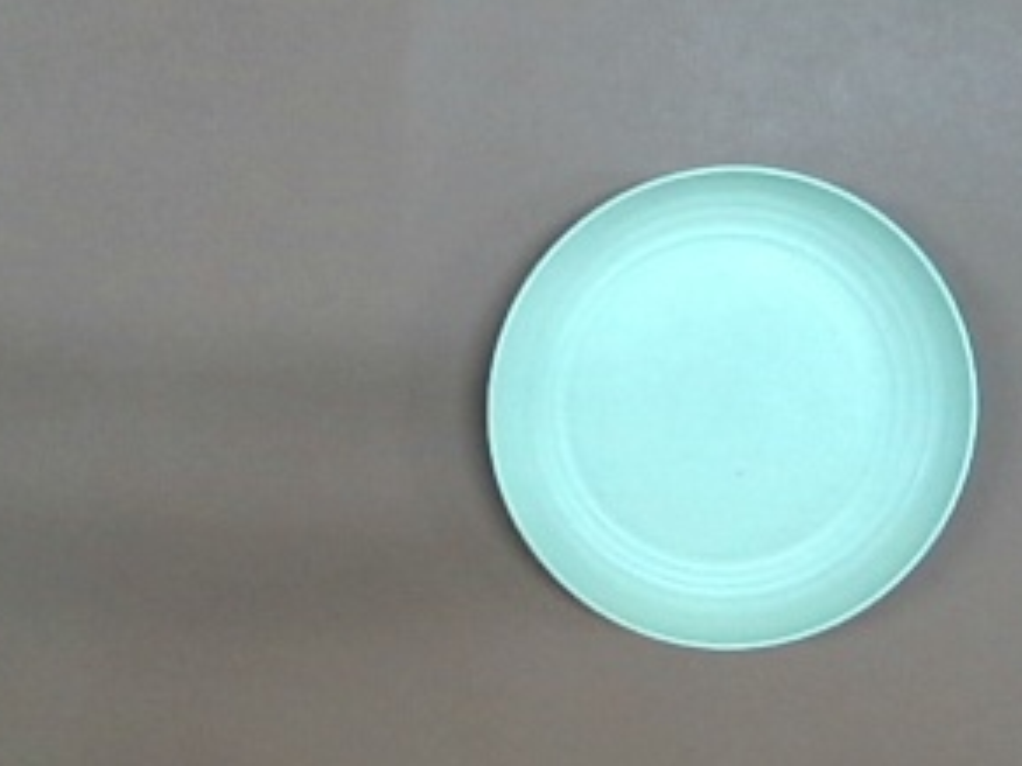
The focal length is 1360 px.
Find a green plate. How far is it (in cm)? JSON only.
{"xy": [729, 389], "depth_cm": 63.5}
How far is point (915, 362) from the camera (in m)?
0.62
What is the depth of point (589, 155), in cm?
62.5
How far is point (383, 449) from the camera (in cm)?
64.7
